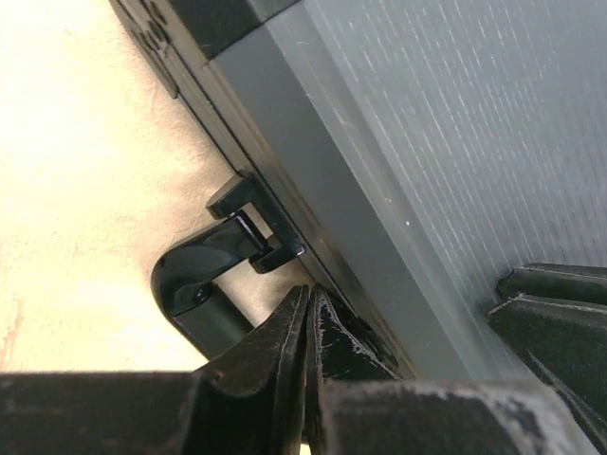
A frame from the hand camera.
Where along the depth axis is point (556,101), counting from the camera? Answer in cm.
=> I'd estimate 11.3 cm.
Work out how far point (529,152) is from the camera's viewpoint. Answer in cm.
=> Roughly 11.3 cm from the viewpoint.
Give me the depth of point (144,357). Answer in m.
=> It's 0.187 m away.
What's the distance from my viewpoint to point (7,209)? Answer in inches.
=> I'd say 6.3 in.
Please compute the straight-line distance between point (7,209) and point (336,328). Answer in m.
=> approx 0.135 m
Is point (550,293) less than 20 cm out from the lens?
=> Yes
